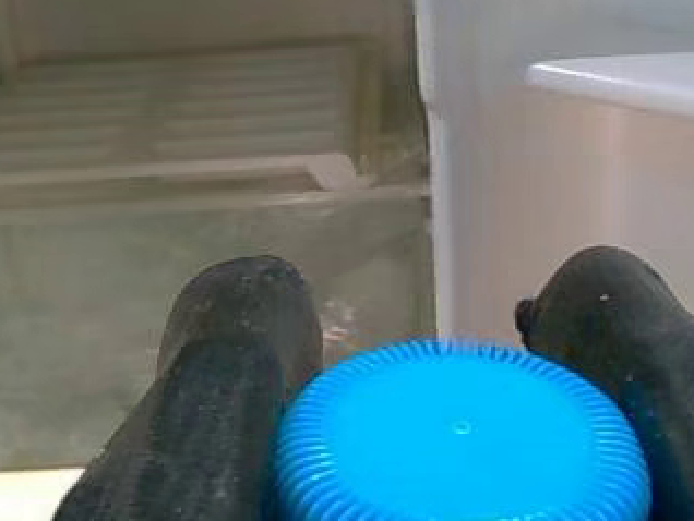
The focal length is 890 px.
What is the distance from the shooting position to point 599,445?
0.222 feet

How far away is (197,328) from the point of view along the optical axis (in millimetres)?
81

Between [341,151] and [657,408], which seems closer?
[657,408]

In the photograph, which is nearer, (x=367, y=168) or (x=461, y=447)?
(x=461, y=447)

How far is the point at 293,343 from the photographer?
0.085 meters

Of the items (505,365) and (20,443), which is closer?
(505,365)

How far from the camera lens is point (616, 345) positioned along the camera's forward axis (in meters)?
0.080

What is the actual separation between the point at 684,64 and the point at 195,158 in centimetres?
36.0

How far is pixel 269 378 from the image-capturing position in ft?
0.249

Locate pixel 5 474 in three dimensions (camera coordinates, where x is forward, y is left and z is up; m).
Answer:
(0.678, 0.259, -0.162)

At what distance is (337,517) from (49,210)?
54.0 cm

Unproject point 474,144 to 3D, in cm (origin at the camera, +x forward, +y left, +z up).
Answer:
(29.5, -4.3, 3.9)

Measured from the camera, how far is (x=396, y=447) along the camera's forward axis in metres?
0.068

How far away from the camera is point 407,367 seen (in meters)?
0.078

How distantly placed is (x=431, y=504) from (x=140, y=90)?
65.8cm

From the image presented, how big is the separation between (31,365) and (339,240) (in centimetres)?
24.4

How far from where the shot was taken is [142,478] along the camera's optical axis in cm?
6.2

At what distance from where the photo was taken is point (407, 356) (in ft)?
0.262

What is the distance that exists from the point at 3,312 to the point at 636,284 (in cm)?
58.7

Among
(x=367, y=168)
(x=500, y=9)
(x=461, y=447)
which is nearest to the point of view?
(x=461, y=447)

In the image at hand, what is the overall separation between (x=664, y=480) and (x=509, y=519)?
0.014m

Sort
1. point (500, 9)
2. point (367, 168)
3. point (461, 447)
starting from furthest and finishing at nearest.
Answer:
point (367, 168), point (500, 9), point (461, 447)

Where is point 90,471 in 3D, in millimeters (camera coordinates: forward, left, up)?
(65, 19, -15)
